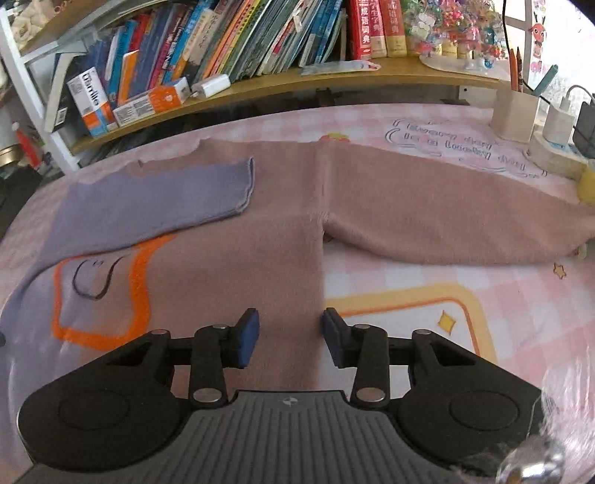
**Question:** Point to the tan sleeve.
**Answer:** (446,216)

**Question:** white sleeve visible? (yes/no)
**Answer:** no

**Question:** Can you tell how far point (99,189) is from the camera? Roughly is fine.
**Answer:** about 31 cm

**Question:** Locate the folded lavender sleeve and estimate the distance from the camera (cm).
**Answer:** (156,201), 26 cm

